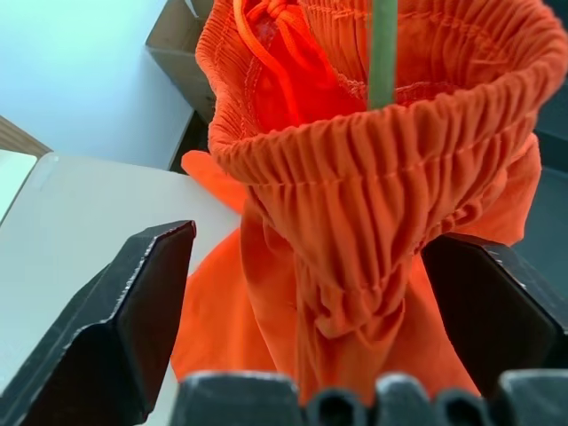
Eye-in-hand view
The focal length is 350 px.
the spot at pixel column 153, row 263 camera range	7.0 centimetres
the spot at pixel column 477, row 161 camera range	6.4 centimetres
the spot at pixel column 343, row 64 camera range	11.1 centimetres
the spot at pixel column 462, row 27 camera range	8.2 centimetres
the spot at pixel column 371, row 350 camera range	8.0 centimetres
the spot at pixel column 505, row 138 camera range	6.3 centimetres
